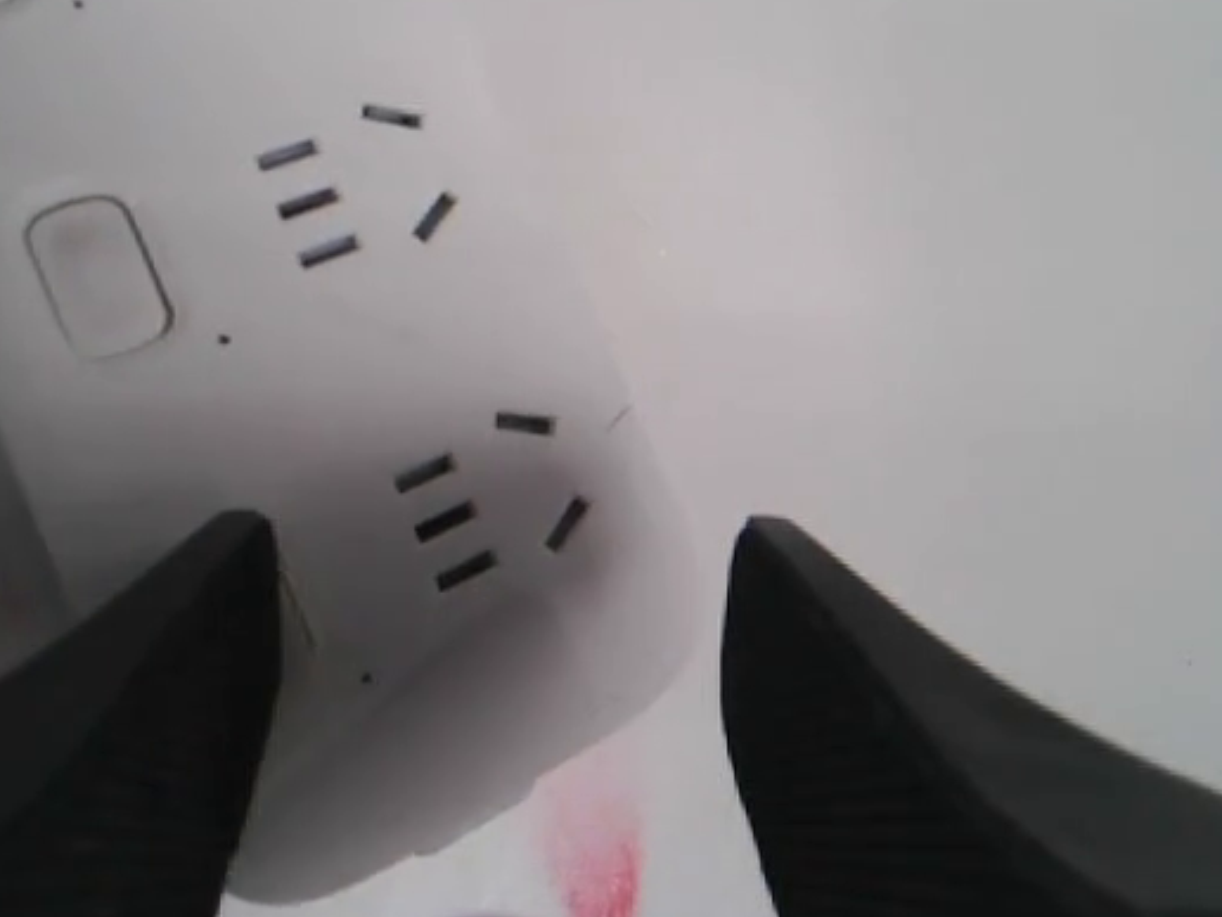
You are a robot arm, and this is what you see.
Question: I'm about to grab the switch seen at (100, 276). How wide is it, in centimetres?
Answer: Best guess: 1.1 cm.

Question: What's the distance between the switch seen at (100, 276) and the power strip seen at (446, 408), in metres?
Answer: Somewhere around 0.043 m.

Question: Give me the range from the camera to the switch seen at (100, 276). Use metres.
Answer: Close to 0.132 m.

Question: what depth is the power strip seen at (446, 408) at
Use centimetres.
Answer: Estimated at 14.3 cm.

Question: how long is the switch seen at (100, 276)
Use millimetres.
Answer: About 18 mm.

